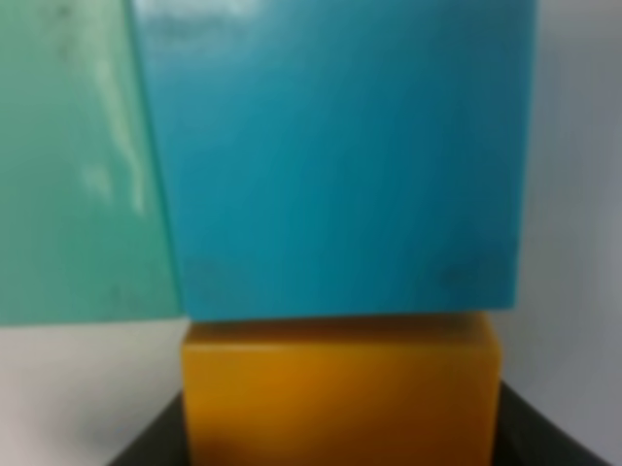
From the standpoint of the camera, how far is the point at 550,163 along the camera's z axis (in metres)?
0.105

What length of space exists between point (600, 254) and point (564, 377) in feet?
0.083

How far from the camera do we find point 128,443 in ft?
0.323

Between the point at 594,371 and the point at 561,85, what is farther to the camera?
the point at 594,371

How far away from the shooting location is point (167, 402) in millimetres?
123

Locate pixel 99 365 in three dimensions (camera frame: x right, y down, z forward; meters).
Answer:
(-0.043, 0.027, 0.121)

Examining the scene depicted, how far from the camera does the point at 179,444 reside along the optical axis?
3.92 inches

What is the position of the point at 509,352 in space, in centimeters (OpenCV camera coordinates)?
(3.9, 2.4, 11.9)

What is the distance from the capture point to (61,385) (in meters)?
0.124

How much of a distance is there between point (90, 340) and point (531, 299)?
0.087 meters

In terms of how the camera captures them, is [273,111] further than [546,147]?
No

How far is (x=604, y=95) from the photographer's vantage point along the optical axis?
0.100m

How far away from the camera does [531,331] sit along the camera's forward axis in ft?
0.386

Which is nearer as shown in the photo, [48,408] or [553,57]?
[553,57]

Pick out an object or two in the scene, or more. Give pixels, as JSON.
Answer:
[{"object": "blue block", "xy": [335, 155]}, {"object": "orange block", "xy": [340, 393]}, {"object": "teal-green block", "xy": [83, 165]}]

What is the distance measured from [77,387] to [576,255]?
10.3 centimetres

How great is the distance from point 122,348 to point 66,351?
0.038 ft

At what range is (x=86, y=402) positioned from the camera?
0.126 metres
